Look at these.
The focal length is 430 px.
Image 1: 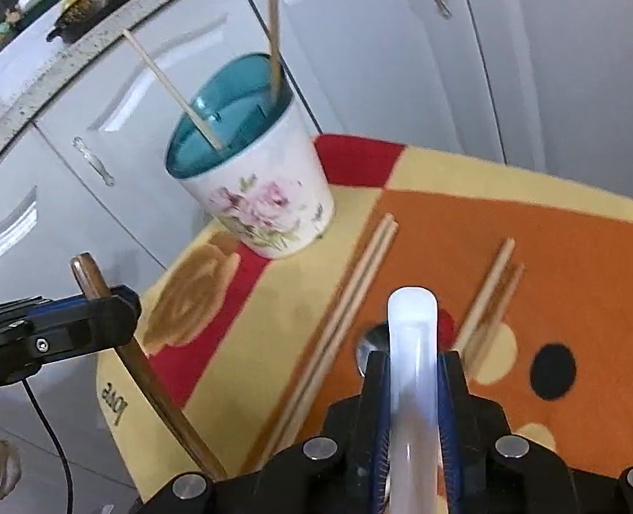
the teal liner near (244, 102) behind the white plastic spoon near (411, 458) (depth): 26cm
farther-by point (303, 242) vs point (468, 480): 30cm
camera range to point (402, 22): 58cm
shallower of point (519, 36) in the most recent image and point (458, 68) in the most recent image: point (519, 36) in the most recent image
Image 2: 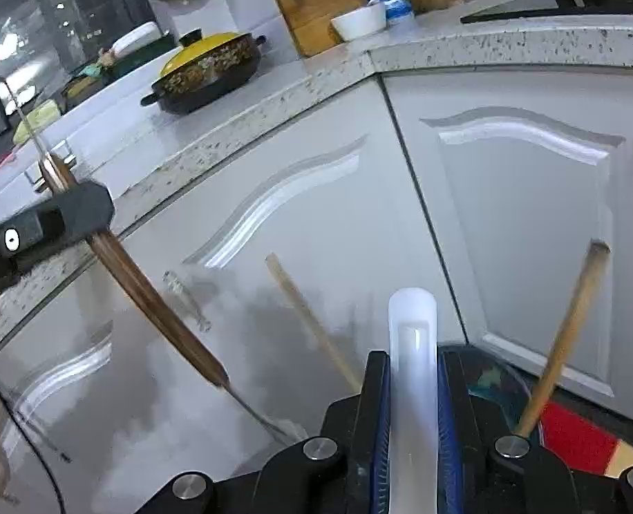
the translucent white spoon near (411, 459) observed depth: 11cm
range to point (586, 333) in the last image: 59cm
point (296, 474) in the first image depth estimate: 7cm
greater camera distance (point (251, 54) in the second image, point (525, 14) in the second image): point (251, 54) in the second image
